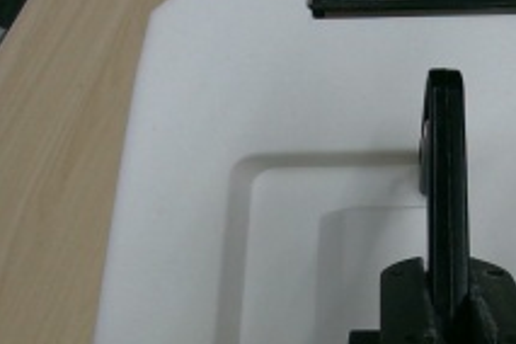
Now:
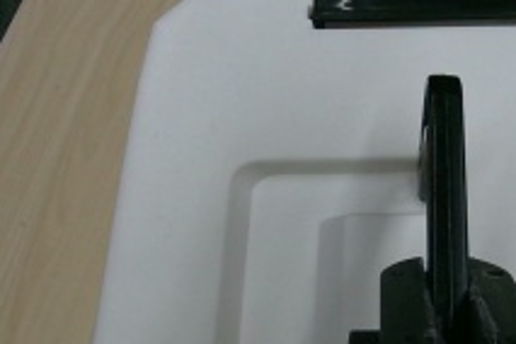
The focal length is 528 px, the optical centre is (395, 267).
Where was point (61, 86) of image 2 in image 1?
out of view
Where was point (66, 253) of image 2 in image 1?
[117, 114]
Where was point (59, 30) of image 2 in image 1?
out of view
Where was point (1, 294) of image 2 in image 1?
[57, 146]
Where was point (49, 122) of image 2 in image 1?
out of view
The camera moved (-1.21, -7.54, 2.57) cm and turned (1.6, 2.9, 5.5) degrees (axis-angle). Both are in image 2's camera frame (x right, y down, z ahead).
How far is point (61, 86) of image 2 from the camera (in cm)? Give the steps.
Same point in image 1: out of view, so can't triangulate
Estimated depth ≈ 40.3 cm
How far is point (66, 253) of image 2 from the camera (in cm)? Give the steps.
Same point in image 1: (117, 114)
Lens distortion: small
With the camera's turn undone = (117, 114) rotated by (-1.6, -2.9, -5.5) degrees = (71, 155)
Parallax in y = 155 - 253 = -98 px
Pixels from centre = 155 - 267 = -112 px
Depth = (focal length × move down - pixels from centre × move ahead) / parallax = (528 × (-7.54) - (-112) × 2.57) / (-98) = (-3981.12 - (-287.84)) / (-98) = -3693.28 / (-98) = 37.7 cm
